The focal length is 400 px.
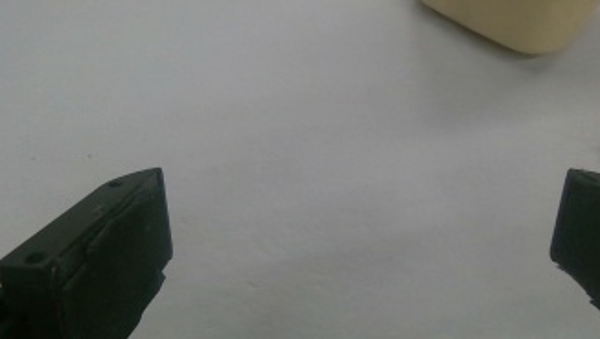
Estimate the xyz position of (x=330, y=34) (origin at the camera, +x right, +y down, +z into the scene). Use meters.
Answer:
(0.015, -0.066, 0.195)

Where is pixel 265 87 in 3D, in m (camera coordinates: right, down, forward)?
(-0.015, -0.036, 0.176)

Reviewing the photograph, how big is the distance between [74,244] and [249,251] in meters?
0.08

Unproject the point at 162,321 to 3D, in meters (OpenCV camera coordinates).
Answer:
(-0.043, 0.047, 0.125)

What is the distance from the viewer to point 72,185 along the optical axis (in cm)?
15.3

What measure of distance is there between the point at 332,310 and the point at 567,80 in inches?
5.88

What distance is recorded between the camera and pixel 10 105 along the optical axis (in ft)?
0.57

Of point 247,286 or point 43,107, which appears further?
point 43,107

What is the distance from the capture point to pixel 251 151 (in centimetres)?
15.9

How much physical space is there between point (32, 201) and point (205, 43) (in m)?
0.10

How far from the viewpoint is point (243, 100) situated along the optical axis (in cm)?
17.3

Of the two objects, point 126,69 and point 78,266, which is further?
point 126,69

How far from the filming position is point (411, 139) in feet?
0.53

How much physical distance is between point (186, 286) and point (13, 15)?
17.2 cm

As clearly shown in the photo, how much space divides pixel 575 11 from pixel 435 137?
7.4 cm

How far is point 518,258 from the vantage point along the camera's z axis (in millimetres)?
133

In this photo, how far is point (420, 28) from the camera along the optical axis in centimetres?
19.6

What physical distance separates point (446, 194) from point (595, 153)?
67 millimetres

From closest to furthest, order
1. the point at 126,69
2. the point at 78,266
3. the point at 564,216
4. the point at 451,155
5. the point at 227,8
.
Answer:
the point at 78,266 → the point at 564,216 → the point at 451,155 → the point at 126,69 → the point at 227,8

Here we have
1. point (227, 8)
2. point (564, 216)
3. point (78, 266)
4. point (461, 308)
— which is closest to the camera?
point (78, 266)

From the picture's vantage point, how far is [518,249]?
13.5 centimetres

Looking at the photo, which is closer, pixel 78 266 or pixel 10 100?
pixel 78 266

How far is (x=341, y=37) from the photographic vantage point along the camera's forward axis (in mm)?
193
